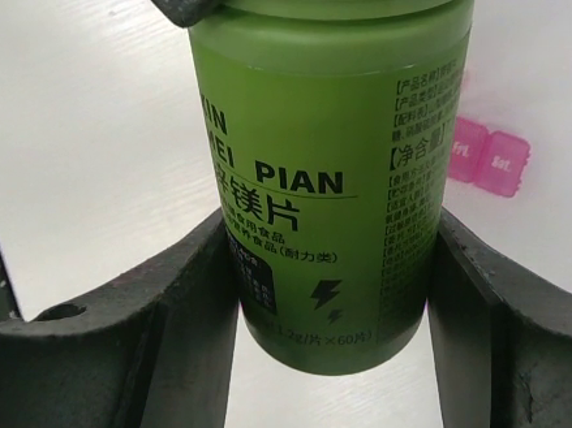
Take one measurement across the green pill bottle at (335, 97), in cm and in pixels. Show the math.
Real span: about 4.5 cm
Opposite edges: (199, 81), (455, 112)
Span in pixels = sqrt((455 - 199)^2 + (112 - 81)^2) = 258 px
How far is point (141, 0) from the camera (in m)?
0.362
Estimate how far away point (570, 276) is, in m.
0.346
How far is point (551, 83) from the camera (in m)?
0.358
